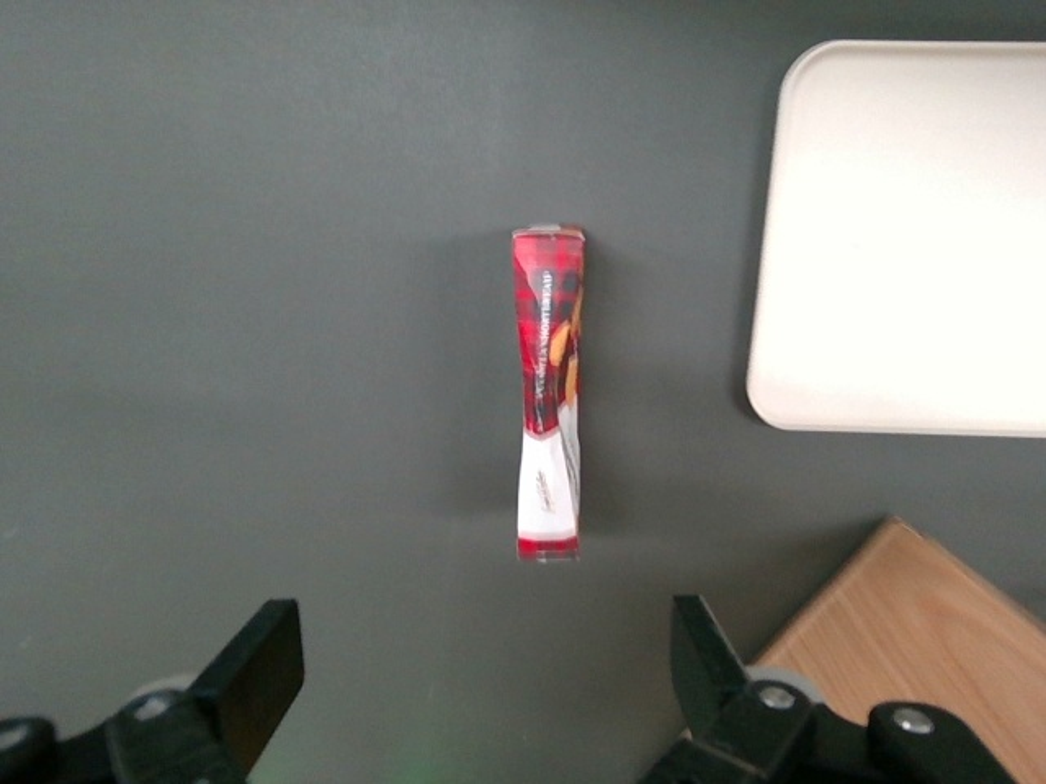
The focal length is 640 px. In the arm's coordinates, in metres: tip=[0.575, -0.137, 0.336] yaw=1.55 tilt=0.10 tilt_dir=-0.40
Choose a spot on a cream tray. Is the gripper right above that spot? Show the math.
Cream tray: pixel (907, 231)
Spot straight below the gripper: (519, 388)
Error right in the picture ≈ 0.274 m
Error up in the picture ≈ 0.092 m
Picture right, in the arm's axes = (cos(yaw), sin(yaw)) = (cos(1.55), sin(1.55)) = (0.021, 1.000)
Picture up, in the arm's axes = (-sin(yaw), cos(yaw)) = (-1.000, 0.021)
Move = error right × picture right + error up × picture up = 0.274 × (0.021, 1.000) + 0.092 × (-1.000, 0.021) = (-0.086, 0.276) m
Target = tip + move = (0.575, -0.137) + (-0.086, 0.276) = (0.489, 0.139) m
Length of the move = √((-0.086)² + 0.276²) = 0.289 m
Lined up (within 0.02 m)? 0.289 ≥ 0.02, so no
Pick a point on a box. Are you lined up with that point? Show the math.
Box: pixel (549, 392)
Spot straight below the gripper: (519, 388)
Error right in the picture ≈ 0.018 m
Error up in the picture ≈ -0.001 m
Picture right, in the arm's axes = (cos(yaw), sin(yaw)) = (cos(1.55), sin(1.55)) = (0.021, 1.000)
Picture up, in the arm's axes = (-sin(yaw), cos(yaw)) = (-1.000, 0.021)
Move = error right × picture right + error up × picture up = 0.018 × (0.021, 1.000) + (-0.001) × (-1.000, 0.021) = (0.001, 0.018) m
Target = tip + move = (0.575, -0.137) + (0.001, 0.018) = (0.576, -0.119) m
Length of the move = √(0.001² + 0.018²) = 0.018 m
Lined up (within 0.02 m)? 0.018 < 0.02, so yes
